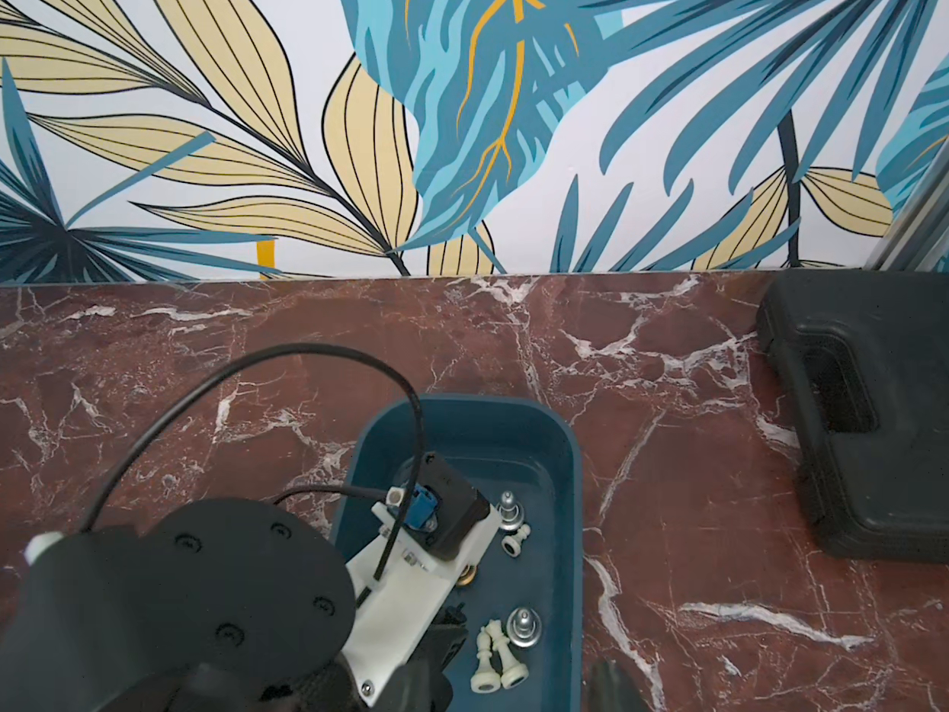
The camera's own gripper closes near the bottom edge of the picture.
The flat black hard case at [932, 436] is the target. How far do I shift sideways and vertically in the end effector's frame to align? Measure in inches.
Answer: The gripper should go 12.0 inches to the right and 4.0 inches down.
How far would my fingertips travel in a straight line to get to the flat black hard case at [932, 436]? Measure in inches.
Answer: I'd put it at 16.2 inches.
